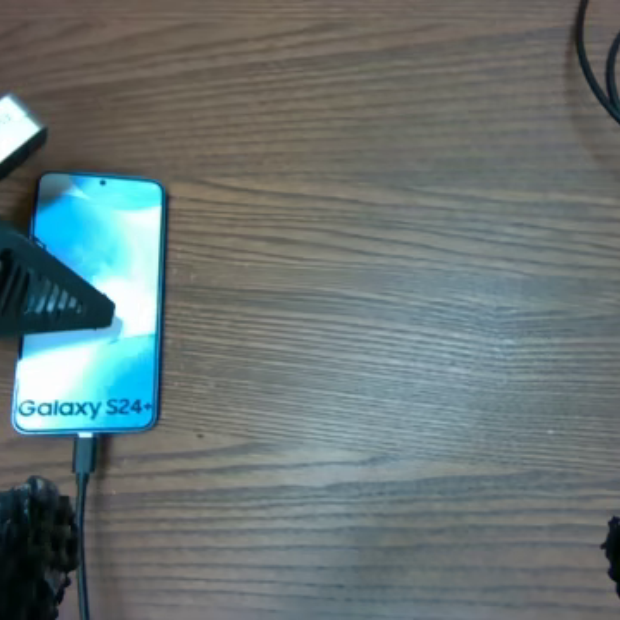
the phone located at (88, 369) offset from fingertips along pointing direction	8.3 in.
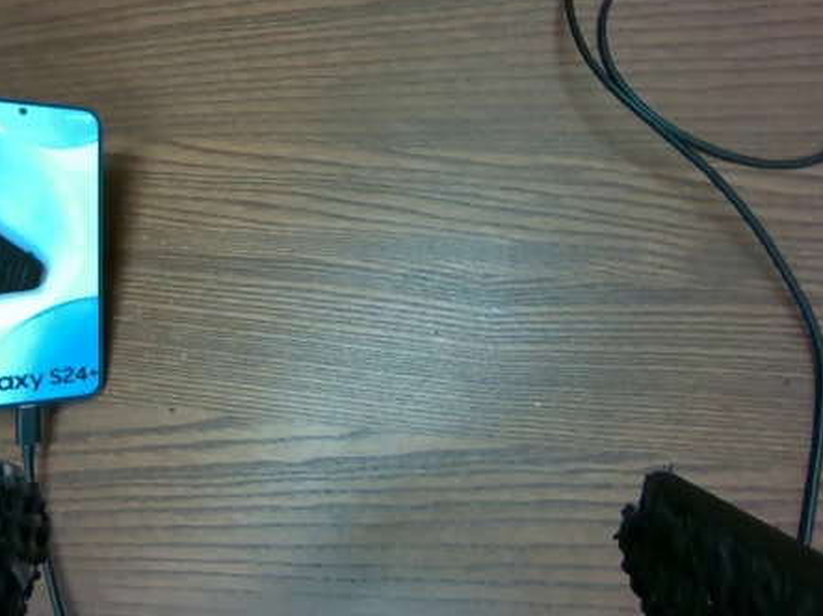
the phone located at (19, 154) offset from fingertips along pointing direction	8.9 in.
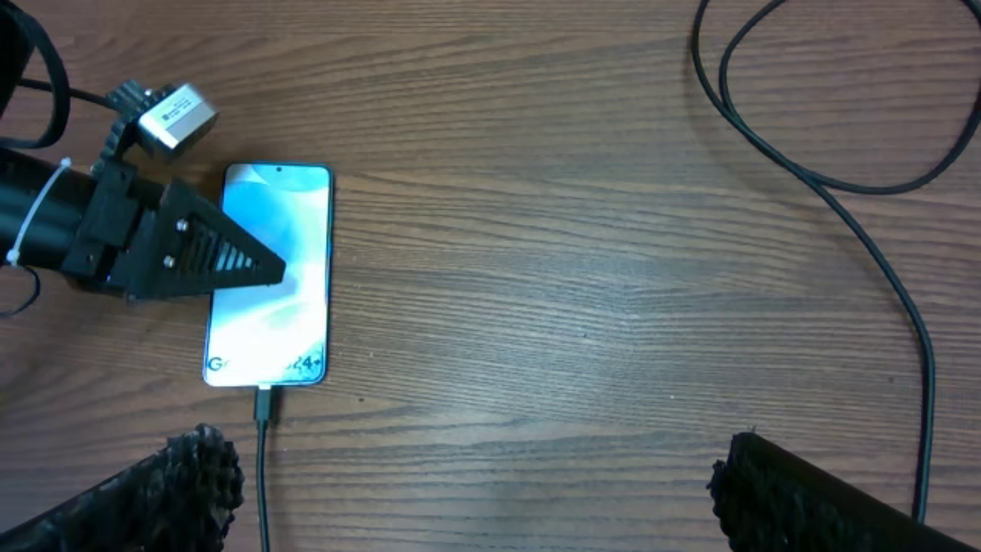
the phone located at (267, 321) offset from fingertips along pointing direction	8.8 in.
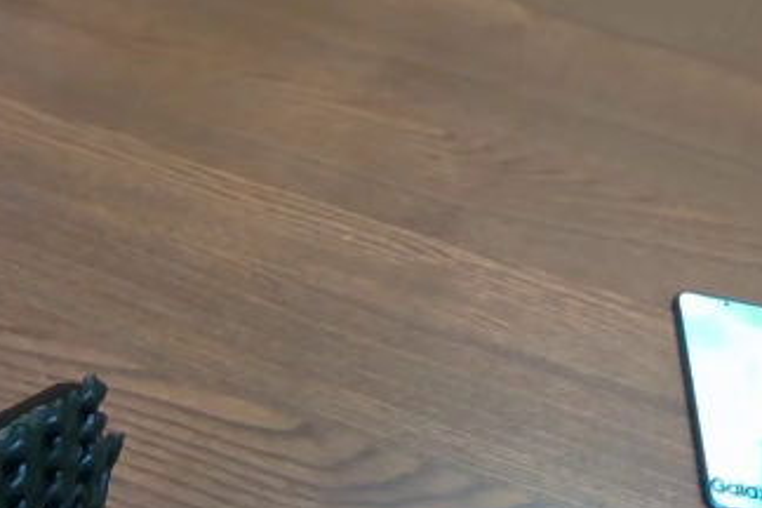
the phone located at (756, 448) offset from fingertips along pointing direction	10.4 in.
